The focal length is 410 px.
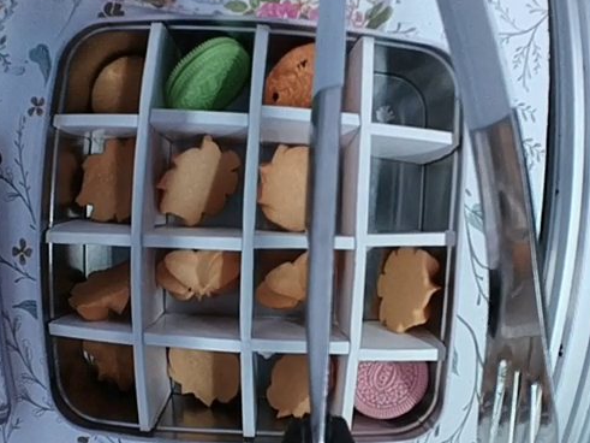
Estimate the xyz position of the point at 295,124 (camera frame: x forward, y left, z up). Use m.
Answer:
(0.169, 0.000, 0.041)

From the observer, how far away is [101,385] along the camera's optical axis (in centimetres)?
18.5

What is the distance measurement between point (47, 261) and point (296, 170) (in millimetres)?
121

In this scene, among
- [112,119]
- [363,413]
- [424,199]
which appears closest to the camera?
[112,119]

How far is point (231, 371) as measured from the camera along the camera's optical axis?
0.19 meters

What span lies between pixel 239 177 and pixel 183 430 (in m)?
0.12

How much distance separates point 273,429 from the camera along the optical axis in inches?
6.76

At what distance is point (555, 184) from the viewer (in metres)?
0.23

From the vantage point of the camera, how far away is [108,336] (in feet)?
0.52

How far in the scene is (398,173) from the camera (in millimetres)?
213

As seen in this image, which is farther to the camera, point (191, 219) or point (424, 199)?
point (424, 199)

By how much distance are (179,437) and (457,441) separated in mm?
176

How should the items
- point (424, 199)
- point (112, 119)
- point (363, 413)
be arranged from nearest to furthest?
point (112, 119)
point (363, 413)
point (424, 199)

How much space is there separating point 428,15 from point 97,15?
0.643 ft

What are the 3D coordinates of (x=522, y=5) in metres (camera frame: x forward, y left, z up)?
(0.222, -0.152, 0.148)

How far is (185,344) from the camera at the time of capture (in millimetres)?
160

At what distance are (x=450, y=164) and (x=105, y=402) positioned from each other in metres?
0.20

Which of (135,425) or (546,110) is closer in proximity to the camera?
(135,425)

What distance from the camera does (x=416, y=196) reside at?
21.3 cm

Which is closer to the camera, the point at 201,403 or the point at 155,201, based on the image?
the point at 155,201

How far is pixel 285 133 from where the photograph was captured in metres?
0.18

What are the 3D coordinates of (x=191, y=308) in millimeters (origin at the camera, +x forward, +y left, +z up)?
(190, 50, -42)

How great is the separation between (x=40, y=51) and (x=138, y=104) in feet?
0.28
